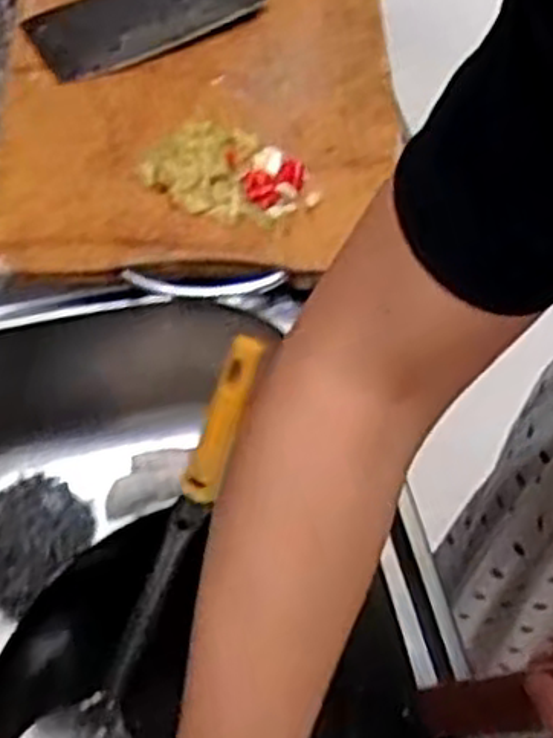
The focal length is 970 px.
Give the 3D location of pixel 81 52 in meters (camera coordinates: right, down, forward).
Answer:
(-0.145, -0.239, 0.770)

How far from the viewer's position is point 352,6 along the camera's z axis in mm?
809

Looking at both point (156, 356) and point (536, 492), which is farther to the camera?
point (156, 356)

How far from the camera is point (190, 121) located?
2.340 feet

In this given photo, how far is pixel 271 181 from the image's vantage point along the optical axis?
2.253 ft

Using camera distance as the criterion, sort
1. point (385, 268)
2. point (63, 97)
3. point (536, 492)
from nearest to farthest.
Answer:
point (385, 268)
point (536, 492)
point (63, 97)

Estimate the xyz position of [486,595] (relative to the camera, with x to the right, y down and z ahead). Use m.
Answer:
(0.164, 0.177, 0.732)

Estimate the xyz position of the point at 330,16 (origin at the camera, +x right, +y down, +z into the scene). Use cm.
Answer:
(4.6, -28.5, 80.3)

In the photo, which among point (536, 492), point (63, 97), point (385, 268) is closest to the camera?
point (385, 268)

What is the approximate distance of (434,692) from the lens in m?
0.457

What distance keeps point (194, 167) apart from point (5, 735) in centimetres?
41.0

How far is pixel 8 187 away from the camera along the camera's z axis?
69.4cm

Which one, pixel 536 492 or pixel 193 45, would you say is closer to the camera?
pixel 536 492

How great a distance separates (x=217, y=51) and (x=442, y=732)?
1.801ft

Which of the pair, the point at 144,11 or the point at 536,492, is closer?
the point at 536,492

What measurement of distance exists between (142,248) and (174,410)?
0.168m

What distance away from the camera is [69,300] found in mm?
687

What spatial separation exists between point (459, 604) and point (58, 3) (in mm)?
580

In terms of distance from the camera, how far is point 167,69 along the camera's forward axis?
2.521ft

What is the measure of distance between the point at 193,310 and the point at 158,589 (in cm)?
19.9

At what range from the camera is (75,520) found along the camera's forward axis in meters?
0.757

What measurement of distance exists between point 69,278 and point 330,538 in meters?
0.362

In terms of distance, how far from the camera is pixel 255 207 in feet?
2.232
